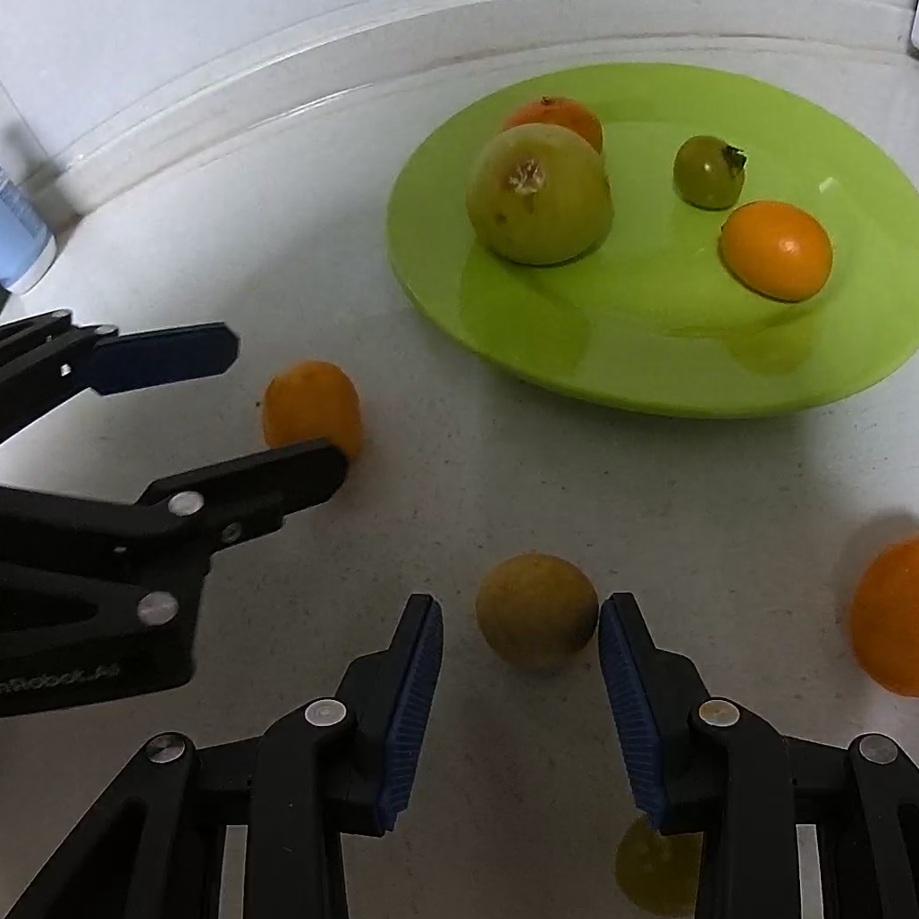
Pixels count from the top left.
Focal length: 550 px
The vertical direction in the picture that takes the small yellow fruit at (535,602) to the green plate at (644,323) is up.
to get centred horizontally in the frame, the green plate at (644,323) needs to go left.
